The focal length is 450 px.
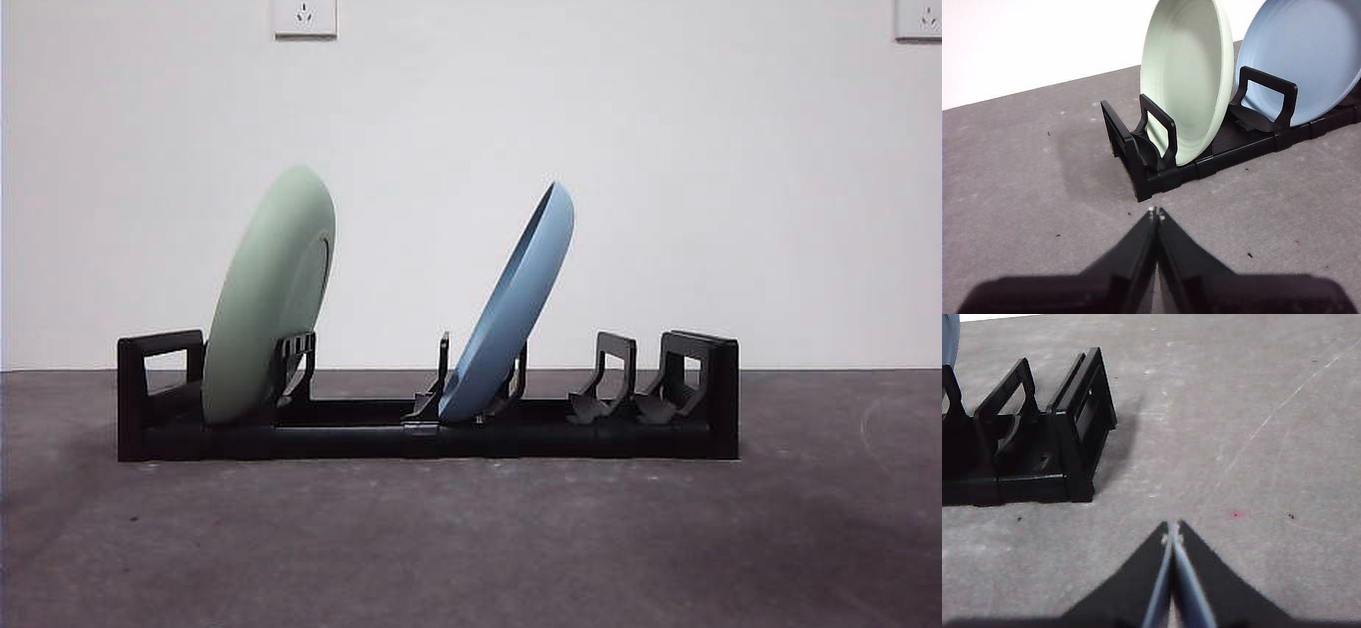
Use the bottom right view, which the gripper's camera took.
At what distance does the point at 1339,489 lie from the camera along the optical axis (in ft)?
1.017

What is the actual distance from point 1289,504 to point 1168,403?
18.9 cm

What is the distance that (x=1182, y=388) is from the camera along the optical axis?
18.65 inches

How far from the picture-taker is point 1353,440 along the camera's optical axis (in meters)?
0.353

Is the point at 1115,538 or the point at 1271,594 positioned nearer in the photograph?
the point at 1271,594

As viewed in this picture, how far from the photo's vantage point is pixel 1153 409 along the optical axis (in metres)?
0.445

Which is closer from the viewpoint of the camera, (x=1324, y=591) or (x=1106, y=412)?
(x=1324, y=591)

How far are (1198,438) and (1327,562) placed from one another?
0.539ft

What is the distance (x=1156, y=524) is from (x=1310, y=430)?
161 millimetres

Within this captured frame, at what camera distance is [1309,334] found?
539 millimetres

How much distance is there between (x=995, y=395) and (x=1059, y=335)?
1.193 feet

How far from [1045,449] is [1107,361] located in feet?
0.709

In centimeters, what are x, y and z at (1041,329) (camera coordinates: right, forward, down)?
(-17.4, 70.9, -22.5)

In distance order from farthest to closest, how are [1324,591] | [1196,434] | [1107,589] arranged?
[1196,434]
[1324,591]
[1107,589]

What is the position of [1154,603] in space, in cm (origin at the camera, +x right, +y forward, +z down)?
(0.1, 9.1, 2.6)

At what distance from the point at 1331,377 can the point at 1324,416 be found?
0.079 meters

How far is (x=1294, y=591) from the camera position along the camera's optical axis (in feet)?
0.827

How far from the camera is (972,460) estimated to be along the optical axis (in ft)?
1.243

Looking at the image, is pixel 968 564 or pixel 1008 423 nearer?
pixel 968 564

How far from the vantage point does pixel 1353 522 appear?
0.284m

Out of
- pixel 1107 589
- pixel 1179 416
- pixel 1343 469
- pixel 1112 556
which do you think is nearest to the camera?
pixel 1107 589

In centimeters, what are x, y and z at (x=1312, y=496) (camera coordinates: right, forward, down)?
(11.2, 30.9, 1.8)

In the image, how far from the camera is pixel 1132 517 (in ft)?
1.060
